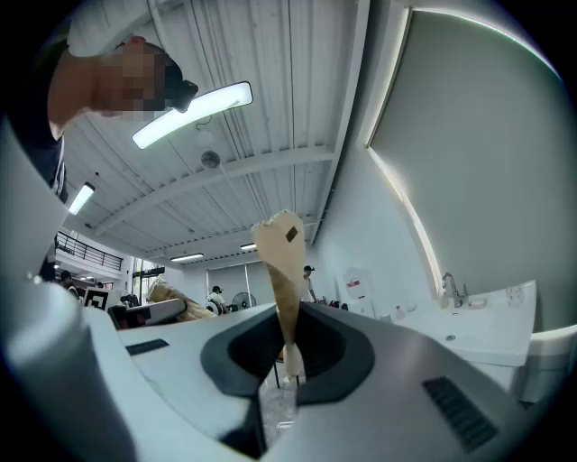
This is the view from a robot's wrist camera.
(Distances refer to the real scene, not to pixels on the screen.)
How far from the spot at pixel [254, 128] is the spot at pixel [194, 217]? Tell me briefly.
Around 7.5 feet, point to point.
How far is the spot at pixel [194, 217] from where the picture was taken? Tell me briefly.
It's roughly 8.6 feet from the lens.
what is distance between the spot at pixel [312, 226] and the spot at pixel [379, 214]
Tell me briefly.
Just about 9.1 feet.
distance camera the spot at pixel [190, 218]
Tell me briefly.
I'd say 8.7 feet.
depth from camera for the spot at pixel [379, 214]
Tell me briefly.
Approximately 4.6 feet.
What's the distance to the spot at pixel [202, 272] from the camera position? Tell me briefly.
16.0 feet or so.
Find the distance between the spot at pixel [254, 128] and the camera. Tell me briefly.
Looks like 4.6 feet.
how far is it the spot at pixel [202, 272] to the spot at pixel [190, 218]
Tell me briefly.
~10.6 feet
